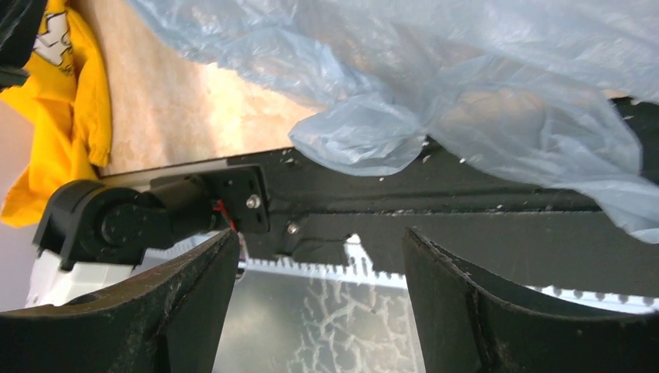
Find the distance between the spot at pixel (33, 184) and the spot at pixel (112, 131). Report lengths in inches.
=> About 5.7 in
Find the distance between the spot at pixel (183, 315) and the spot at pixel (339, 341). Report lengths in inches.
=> About 11.0 in
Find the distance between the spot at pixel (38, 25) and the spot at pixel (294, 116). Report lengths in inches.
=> About 6.9 in
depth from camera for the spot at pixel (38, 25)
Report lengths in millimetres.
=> About 183 mm
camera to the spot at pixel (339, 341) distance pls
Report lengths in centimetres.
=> About 33.8 cm
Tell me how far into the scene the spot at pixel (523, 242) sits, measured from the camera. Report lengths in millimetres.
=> About 222 mm
